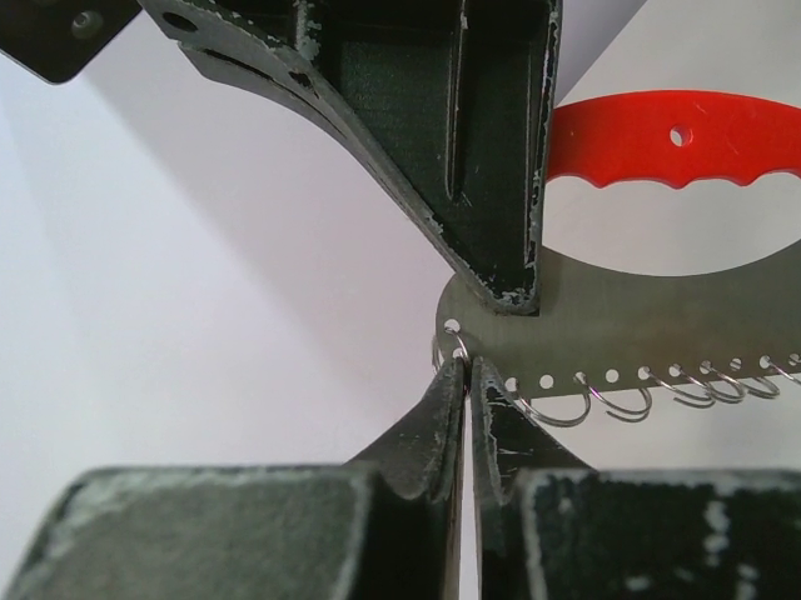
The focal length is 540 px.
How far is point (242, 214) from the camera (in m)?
0.790
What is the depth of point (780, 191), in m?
0.457
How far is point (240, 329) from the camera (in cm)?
74.2
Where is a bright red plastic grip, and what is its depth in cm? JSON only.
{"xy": [692, 139], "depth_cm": 15.7}
